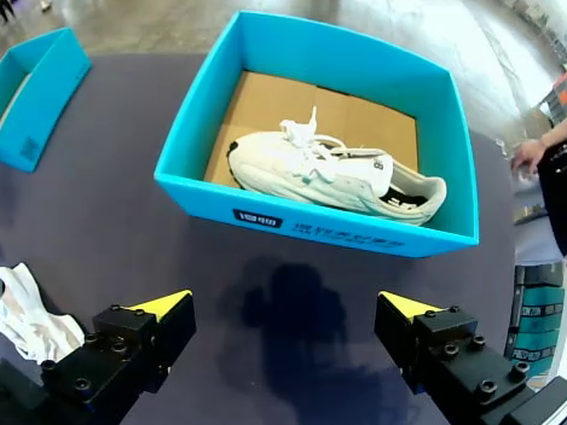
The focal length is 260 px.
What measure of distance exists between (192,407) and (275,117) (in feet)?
1.593

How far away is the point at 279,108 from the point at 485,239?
478 mm

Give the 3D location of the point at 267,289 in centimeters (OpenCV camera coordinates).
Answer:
(-2.2, 10.7, 34.3)

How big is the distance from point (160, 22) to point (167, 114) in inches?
77.46

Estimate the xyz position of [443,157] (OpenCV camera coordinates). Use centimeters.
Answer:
(25.3, -8.5, 34.0)

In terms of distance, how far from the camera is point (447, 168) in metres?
0.325

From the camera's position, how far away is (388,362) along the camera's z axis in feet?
1.071

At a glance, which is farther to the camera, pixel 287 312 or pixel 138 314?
pixel 287 312

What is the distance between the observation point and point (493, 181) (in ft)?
1.426

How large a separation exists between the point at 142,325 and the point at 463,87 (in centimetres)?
254.5

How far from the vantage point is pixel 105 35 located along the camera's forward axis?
4.711 feet

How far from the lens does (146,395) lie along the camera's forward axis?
276 millimetres

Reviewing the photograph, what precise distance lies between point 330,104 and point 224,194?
11.78 inches

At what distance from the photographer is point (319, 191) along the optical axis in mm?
298

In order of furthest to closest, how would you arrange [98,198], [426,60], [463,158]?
1. [98,198]
2. [426,60]
3. [463,158]

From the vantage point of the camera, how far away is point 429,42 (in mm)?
1763

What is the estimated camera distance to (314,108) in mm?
399

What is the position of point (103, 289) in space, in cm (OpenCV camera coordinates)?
(-28.2, 12.3, 31.3)

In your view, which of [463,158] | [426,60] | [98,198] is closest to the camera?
[463,158]

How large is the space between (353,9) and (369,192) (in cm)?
246.0

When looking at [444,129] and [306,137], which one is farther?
[444,129]

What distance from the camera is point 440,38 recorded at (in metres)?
1.840

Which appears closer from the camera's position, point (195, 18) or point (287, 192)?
point (287, 192)
